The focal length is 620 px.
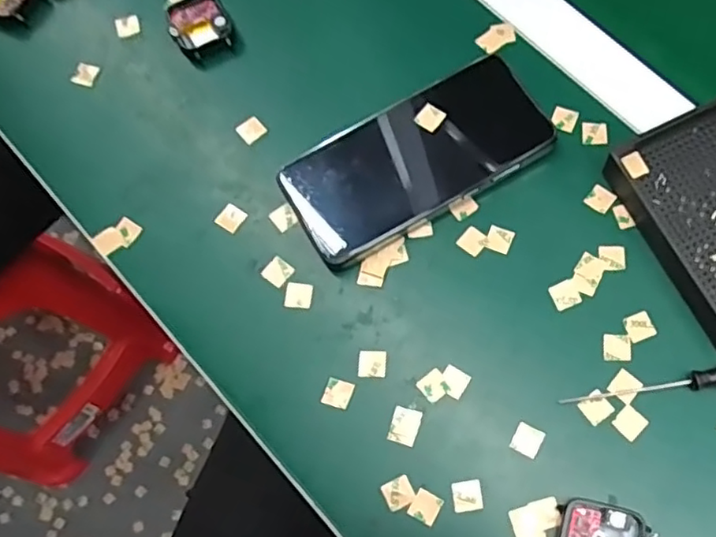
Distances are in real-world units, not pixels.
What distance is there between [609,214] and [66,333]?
43.08 inches

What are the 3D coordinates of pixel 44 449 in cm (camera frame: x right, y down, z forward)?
(-47.5, 28.6, 104.4)

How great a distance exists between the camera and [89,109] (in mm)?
480

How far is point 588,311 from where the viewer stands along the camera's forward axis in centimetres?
35.0

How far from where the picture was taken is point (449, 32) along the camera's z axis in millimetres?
503

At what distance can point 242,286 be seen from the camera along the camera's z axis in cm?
39.8

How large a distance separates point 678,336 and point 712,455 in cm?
6.9

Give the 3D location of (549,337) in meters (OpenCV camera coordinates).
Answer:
(0.111, 0.040, 0.347)

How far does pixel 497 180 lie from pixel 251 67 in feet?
0.625

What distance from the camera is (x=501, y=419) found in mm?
335

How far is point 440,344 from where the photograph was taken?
35.9 cm

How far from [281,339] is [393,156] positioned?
131 mm

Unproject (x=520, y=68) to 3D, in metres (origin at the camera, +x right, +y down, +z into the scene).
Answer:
(0.109, -0.132, 0.421)

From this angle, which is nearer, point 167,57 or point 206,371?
point 206,371

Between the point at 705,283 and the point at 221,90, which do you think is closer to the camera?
the point at 705,283

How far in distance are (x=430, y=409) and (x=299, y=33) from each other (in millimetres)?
288

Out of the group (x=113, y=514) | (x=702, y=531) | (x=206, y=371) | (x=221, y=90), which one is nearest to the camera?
(x=702, y=531)

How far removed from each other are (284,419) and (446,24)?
1.075 feet

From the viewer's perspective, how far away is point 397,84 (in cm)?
48.7

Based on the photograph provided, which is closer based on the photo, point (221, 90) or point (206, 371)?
point (206, 371)

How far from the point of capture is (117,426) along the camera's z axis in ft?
3.797

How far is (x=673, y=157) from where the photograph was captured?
361 mm

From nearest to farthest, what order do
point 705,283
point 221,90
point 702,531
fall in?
point 702,531, point 705,283, point 221,90
